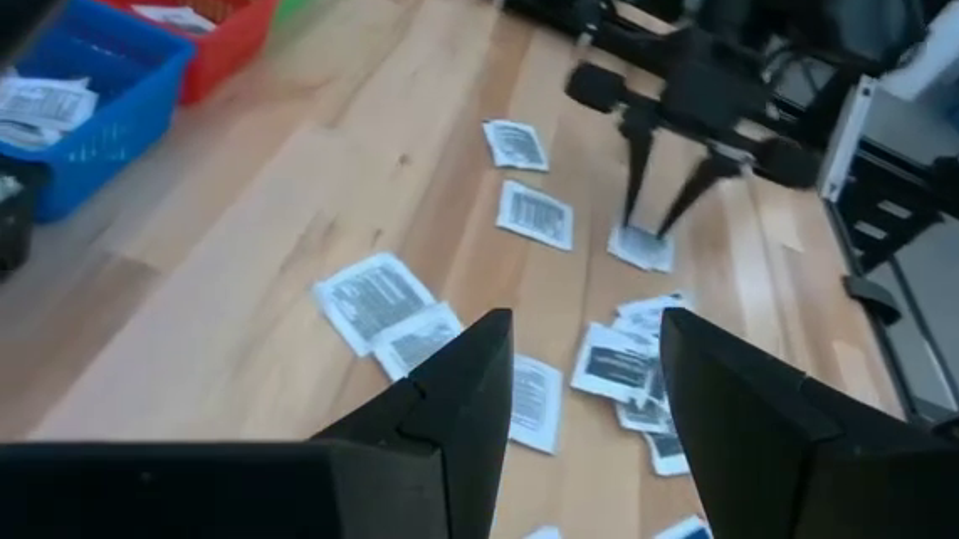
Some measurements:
The blue bin at (98, 44) — how much sideways and how much up or down to line up (m)?
Answer:
left 0.255 m, then up 0.056 m
How far forward along the gripper's pointing direction does the blue bin at (98, 44) sit relative to the gripper's fingertips (m)?
Answer:
approximately 0.218 m
